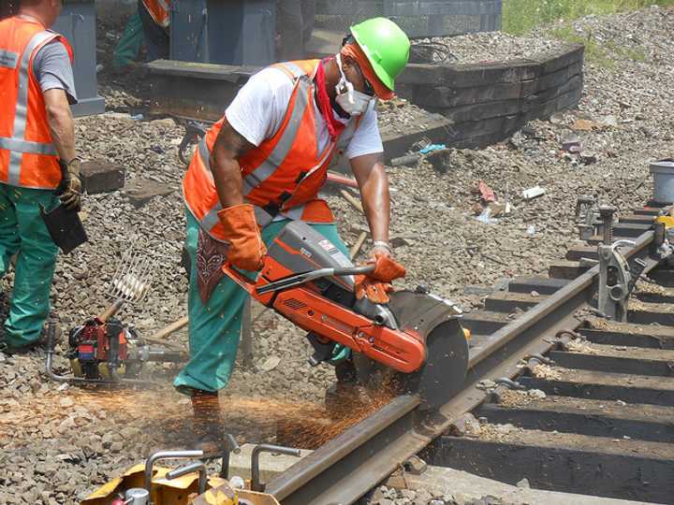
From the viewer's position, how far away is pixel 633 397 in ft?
17.3

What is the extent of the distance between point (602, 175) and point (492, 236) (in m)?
3.72

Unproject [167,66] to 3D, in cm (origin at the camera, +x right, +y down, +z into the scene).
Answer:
(-172, -188, 1118)

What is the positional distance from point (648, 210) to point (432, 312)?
555 cm

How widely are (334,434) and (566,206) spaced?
649 cm

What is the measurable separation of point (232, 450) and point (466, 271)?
432cm

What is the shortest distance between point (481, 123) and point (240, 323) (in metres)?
8.71

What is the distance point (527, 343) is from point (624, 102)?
12506mm

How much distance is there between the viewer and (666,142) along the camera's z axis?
50.4 feet

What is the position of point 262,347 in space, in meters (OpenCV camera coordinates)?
(-0.44, 0.56, 6.48)

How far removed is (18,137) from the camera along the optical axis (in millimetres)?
5949

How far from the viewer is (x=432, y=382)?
15.8ft

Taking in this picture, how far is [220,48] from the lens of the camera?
12219mm

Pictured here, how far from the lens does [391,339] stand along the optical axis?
458cm

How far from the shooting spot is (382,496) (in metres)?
4.22

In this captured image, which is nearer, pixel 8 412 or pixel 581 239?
pixel 8 412

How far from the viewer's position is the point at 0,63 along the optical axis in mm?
5941

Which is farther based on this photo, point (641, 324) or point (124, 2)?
point (124, 2)

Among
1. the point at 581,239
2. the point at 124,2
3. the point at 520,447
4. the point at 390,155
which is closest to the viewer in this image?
the point at 520,447

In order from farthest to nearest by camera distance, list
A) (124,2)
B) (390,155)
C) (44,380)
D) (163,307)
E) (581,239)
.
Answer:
(124,2) → (390,155) → (581,239) → (163,307) → (44,380)

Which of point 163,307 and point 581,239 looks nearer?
point 163,307

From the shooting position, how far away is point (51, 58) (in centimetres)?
586

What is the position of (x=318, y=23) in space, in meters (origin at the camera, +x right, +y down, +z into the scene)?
(-0.25, -3.12, 15.02)
